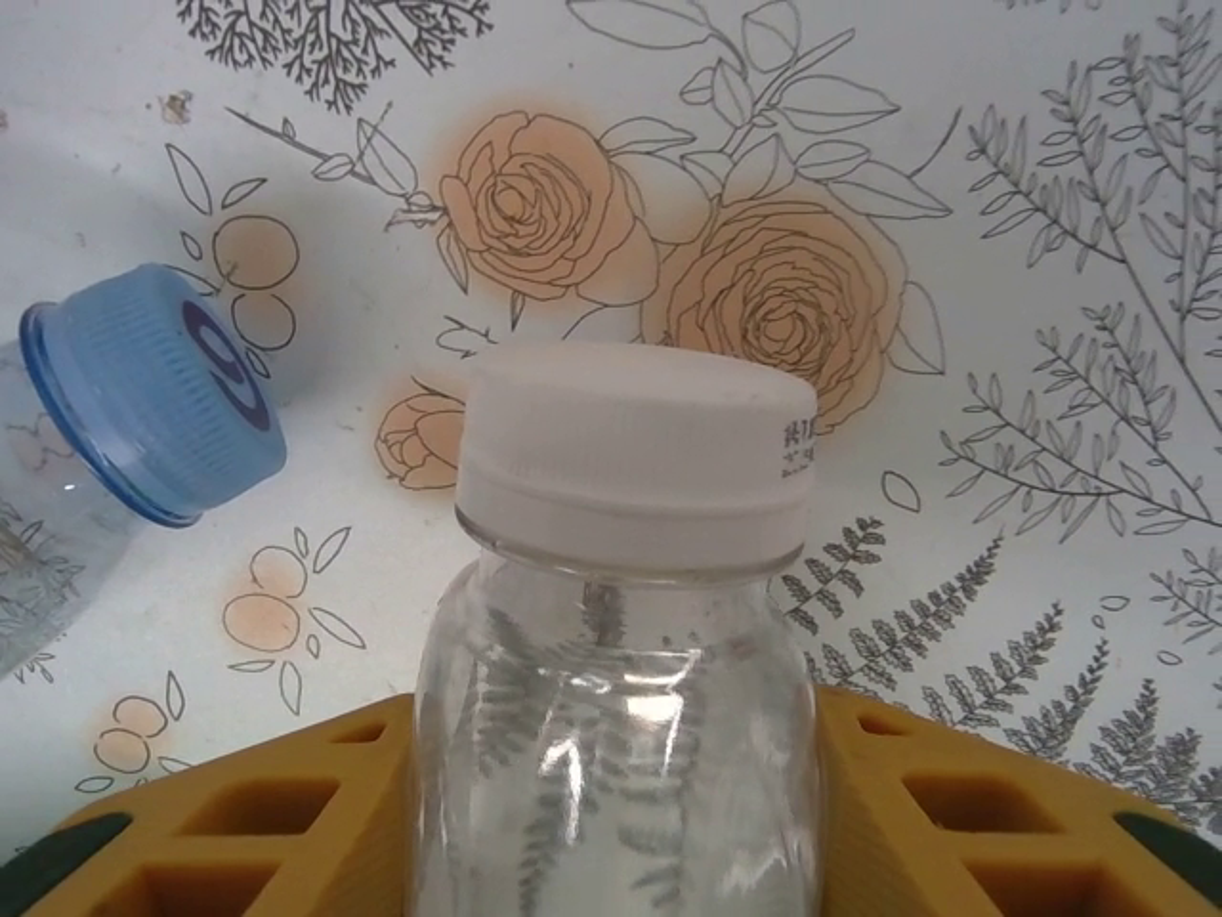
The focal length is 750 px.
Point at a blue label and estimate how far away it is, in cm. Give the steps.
Pixel: (231, 373)
Endpoints: (183, 303), (268, 430)
Apparent size = √((268 - 183)² + (430 - 303)²) = 153 px
True size ≈ 1.9 cm
Depth = focal length · true size / apparent size = 750 · 1.9 / 153 = 9.3 cm
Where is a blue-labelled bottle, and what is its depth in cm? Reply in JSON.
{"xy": [138, 419], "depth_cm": 8.6}
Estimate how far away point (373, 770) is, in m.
0.072
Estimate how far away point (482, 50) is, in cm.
10.6
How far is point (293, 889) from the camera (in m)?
0.055
